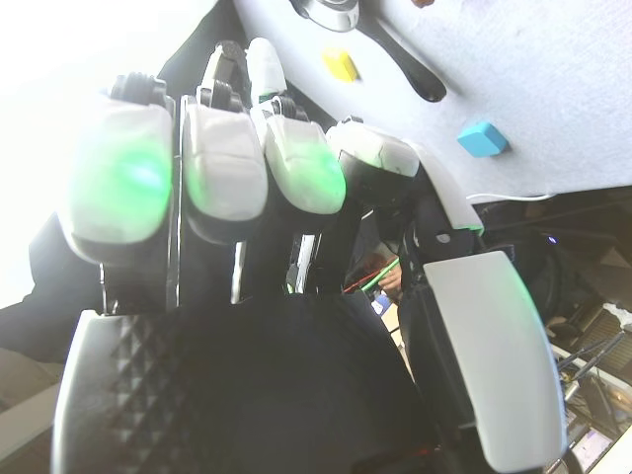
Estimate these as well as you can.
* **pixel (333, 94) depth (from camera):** 61.4 centimeters
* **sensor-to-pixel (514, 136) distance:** 35.7 centimeters
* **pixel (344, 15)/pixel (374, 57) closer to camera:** Pixel (344, 15)
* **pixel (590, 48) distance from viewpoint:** 21.7 centimeters
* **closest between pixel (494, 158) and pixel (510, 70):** Pixel (510, 70)
